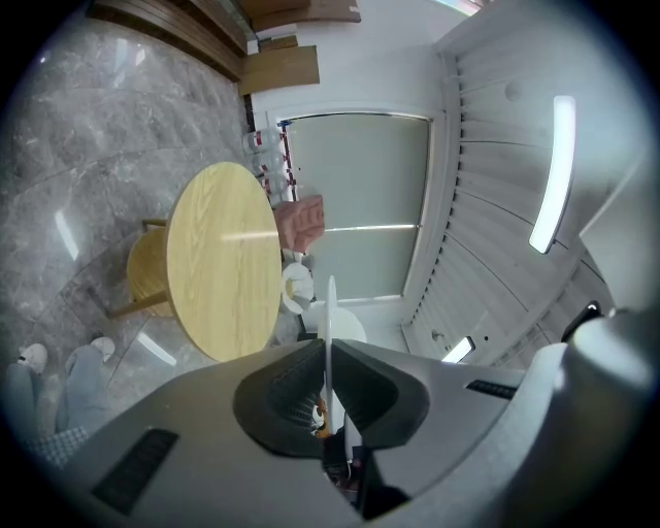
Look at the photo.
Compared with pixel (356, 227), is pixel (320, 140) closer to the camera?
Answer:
Yes
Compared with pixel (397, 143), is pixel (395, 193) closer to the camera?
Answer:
No
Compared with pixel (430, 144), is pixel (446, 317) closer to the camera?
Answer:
No
